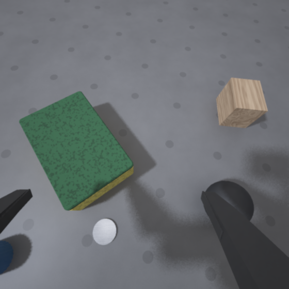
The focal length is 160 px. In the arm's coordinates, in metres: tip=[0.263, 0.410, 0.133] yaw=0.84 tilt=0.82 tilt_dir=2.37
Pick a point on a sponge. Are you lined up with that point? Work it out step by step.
Sponge: at (76, 151)
Going straight down, the gripper lands at: (124, 201)
Offset right in the picture: about -0.046 m
Offset up in the picture: about 0.042 m
Picture right, in the arm's axes = (cos(yaw), sin(yaw)) = (cos(0.84), sin(0.84)) = (0.667, 0.745)
Picture up, in the arm's axes = (-sin(yaw), cos(yaw)) = (-0.745, 0.667)
Move = offset right * picture right + offset up * picture up = -0.046 * (0.667, 0.745) + 0.042 * (-0.745, 0.667) = (-0.062, -0.006) m
Target = tip + move = (0.263, 0.410) + (-0.062, -0.006) = (0.201, 0.404) m
Length of the move = sqrt((-0.062)^2 + (-0.006)^2) = 0.062 m
Lined up (within 0.02 m)? 0.062 >= 0.02, so no
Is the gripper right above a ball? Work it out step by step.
Ball: at (234, 196)
Going straight down, the gripper lands at: (124, 201)
Offset right in the picture: about 0.094 m
Offset up in the picture: about 0.003 m
Picture right, in the arm's axes = (cos(yaw), sin(yaw)) = (cos(0.84), sin(0.84)) = (0.667, 0.745)
Picture up, in the arm's axes = (-sin(yaw), cos(yaw)) = (-0.745, 0.667)
Move = offset right * picture right + offset up * picture up = 0.094 * (0.667, 0.745) + 0.003 * (-0.745, 0.667) = (0.060, 0.072) m
Target = tip + move = (0.263, 0.410) + (0.060, 0.072) = (0.323, 0.482) m
Length of the move = sqrt(0.060^2 + 0.072^2) = 0.094 m
Lined up (within 0.02 m)? 0.094 >= 0.02, so no
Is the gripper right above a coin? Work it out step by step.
Coin: at (104, 232)
Going straight down, the gripper lands at: (124, 201)
Offset right in the picture: about -0.017 m
Offset up in the picture: about -0.029 m
Picture right, in the arm's axes = (cos(yaw), sin(yaw)) = (cos(0.84), sin(0.84)) = (0.667, 0.745)
Picture up, in the arm's axes = (-sin(yaw), cos(yaw)) = (-0.745, 0.667)
Move = offset right * picture right + offset up * picture up = -0.017 * (0.667, 0.745) + (-0.029) * (-0.745, 0.667) = (0.010, -0.032) m
Target = tip + move = (0.263, 0.410) + (0.010, -0.032) = (0.273, 0.378) m
Length of the move = sqrt(0.010^2 + (-0.032)^2) = 0.034 m
Lined up (within 0.02 m)? 0.034 >= 0.02, so no
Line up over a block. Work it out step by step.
Block: at (240, 103)
Going straight down, the gripper lands at: (124, 201)
Offset right in the picture: about 0.125 m
Offset up in the picture: about 0.104 m
Picture right, in the arm's axes = (cos(yaw), sin(yaw)) = (cos(0.84), sin(0.84)) = (0.667, 0.745)
Picture up, in the arm's axes = (-sin(yaw), cos(yaw)) = (-0.745, 0.667)
Move = offset right * picture right + offset up * picture up = 0.125 * (0.667, 0.745) + 0.104 * (-0.745, 0.667) = (0.006, 0.162) m
Target = tip + move = (0.263, 0.410) + (0.006, 0.162) = (0.269, 0.572) m
Length of the move = sqrt(0.006^2 + 0.162^2) = 0.162 m
Already lined up (within 0.02 m)? 0.162 >= 0.02, so no
